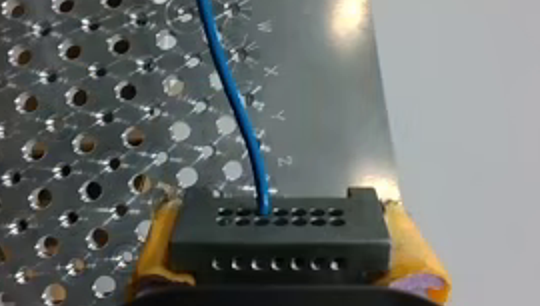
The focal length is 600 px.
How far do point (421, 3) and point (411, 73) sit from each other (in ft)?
0.108

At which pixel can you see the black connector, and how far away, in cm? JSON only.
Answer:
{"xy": [281, 237], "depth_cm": 10.8}

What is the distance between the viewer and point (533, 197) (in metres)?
0.281

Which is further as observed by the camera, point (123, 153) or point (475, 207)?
point (475, 207)

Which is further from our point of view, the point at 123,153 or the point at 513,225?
the point at 513,225

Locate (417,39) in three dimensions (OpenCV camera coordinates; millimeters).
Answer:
(68, -52, 276)

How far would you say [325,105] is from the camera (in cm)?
26.4

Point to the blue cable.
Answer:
[227,77]

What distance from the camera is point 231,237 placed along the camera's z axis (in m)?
0.109

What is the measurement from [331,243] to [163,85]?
0.165m

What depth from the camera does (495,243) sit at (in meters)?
0.279

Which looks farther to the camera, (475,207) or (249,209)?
(475,207)

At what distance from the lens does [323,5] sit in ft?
0.871

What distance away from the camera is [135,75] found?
25.5cm

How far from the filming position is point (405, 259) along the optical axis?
0.111 m

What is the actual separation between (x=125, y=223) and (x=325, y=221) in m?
0.156

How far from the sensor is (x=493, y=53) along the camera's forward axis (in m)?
0.280

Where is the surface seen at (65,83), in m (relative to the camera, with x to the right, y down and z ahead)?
(-0.086, -0.029, 0.251)

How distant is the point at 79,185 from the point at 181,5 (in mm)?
87
